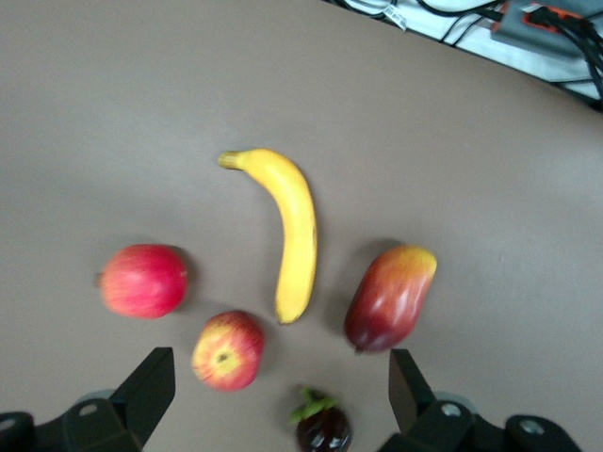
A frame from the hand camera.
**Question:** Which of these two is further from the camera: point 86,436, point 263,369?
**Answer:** point 263,369

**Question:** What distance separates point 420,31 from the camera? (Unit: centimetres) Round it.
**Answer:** 39 cm

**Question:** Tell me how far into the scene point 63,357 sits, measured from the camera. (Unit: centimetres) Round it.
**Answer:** 41 cm

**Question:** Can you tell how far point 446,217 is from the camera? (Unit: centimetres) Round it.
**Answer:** 39 cm

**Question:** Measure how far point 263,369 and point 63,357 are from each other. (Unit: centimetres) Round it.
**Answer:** 23 cm

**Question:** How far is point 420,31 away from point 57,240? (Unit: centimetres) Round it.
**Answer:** 46 cm

